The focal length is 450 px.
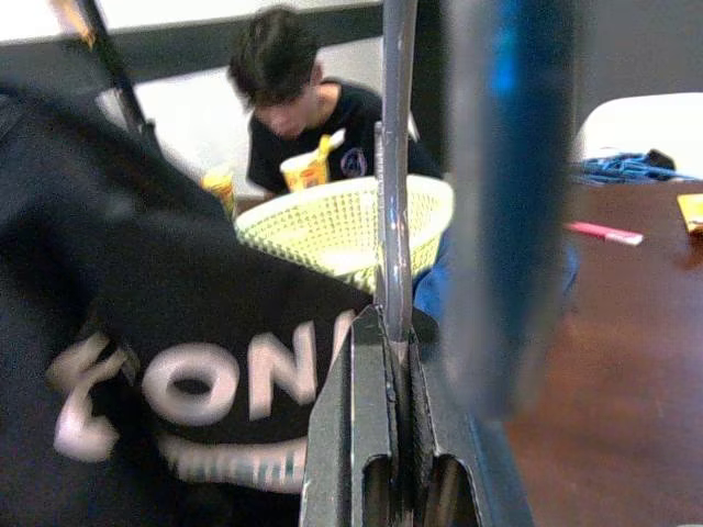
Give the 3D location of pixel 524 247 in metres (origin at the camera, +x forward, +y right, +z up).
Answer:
(0.062, 0.024, 0.002)

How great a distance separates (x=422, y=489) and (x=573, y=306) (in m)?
0.432

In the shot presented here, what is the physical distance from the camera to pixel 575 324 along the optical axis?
0.420 meters

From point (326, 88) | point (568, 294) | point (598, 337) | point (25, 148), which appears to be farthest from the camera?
point (326, 88)

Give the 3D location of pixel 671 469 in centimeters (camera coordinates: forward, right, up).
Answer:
(28.2, 20.3, -13.4)

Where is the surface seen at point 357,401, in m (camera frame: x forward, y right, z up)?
(0.072, 0.001, -0.023)

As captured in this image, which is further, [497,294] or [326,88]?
[326,88]

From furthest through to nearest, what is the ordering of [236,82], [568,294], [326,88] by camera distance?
[326,88], [236,82], [568,294]

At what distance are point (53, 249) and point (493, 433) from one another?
0.447 feet

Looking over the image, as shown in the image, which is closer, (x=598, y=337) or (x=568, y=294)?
(x=598, y=337)

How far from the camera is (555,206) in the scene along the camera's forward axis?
6.3cm

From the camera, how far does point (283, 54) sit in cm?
84.9

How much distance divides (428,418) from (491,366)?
0.043 ft

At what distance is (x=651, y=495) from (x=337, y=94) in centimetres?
94.2

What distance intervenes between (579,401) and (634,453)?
51mm

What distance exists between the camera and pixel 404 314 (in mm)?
84

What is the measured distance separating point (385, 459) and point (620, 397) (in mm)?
345

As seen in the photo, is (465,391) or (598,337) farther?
(598,337)

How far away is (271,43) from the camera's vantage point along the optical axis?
841 mm

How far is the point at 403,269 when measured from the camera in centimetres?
8.4

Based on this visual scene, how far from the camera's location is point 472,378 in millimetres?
72

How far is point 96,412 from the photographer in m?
0.148

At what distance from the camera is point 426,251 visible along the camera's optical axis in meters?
0.447
